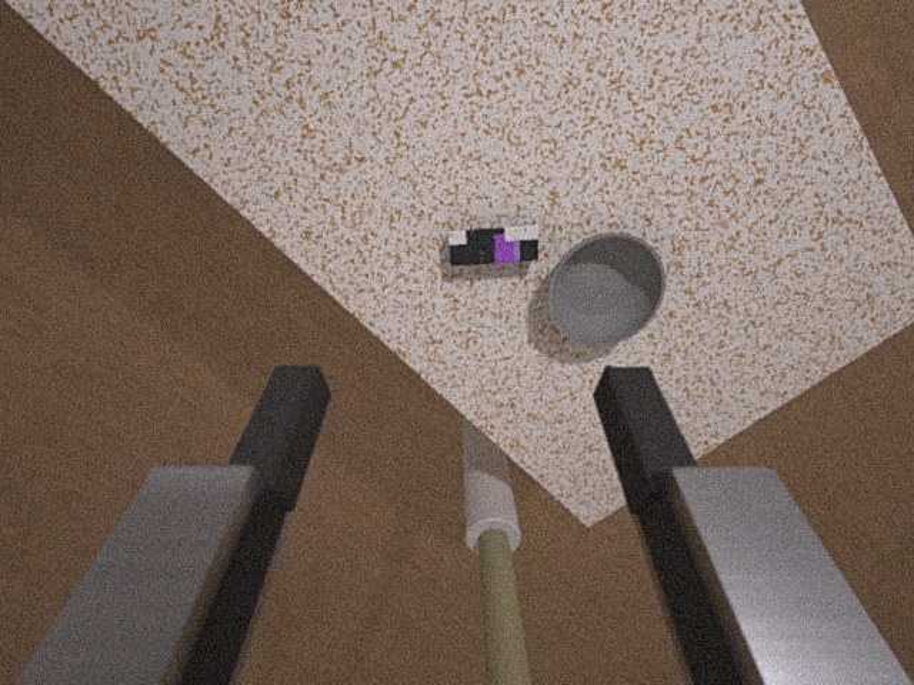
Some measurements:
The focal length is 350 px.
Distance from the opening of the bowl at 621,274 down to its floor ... 3.5 centimeters
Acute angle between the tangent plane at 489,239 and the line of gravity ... 90 degrees
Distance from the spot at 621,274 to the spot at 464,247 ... 19.9 centimeters
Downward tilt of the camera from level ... 69 degrees
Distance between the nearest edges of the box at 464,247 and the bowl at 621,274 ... 2.1 centimeters
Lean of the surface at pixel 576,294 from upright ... 90 degrees
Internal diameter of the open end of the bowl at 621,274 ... 12.6 centimeters
